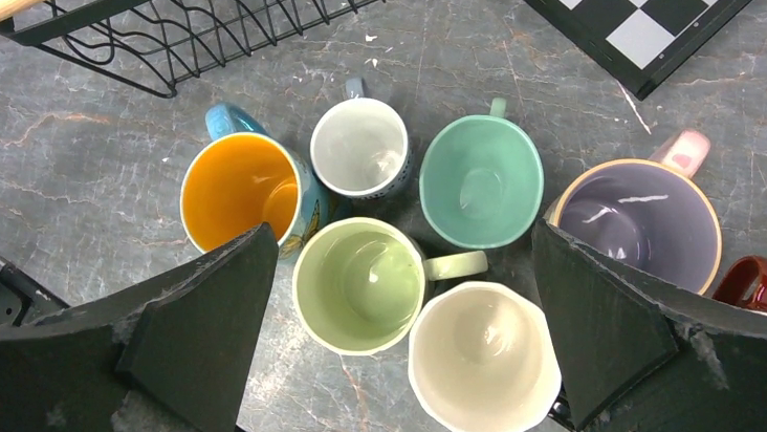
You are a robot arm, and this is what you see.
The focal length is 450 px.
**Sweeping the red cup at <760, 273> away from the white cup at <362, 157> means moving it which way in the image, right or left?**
right

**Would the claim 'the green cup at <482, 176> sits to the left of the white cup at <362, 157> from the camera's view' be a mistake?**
yes

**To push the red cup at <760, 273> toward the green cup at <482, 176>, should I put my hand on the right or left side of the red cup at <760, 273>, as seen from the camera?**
right

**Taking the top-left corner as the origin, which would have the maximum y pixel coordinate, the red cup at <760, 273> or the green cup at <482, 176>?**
the red cup

